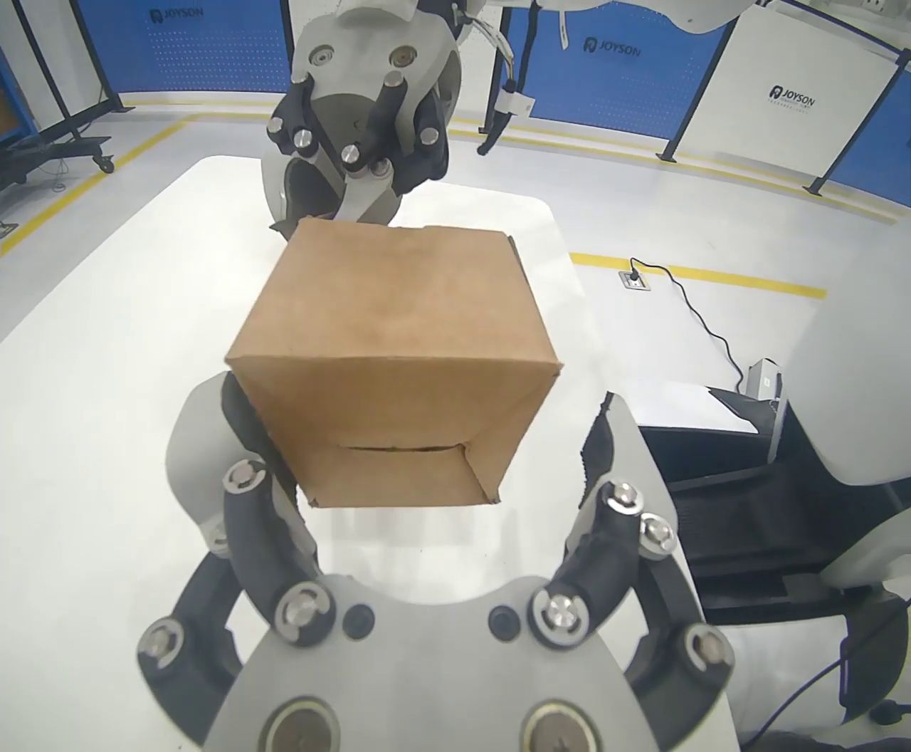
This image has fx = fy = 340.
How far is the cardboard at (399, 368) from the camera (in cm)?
8.1
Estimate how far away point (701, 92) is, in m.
2.301
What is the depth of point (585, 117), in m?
2.527
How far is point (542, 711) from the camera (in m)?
0.047
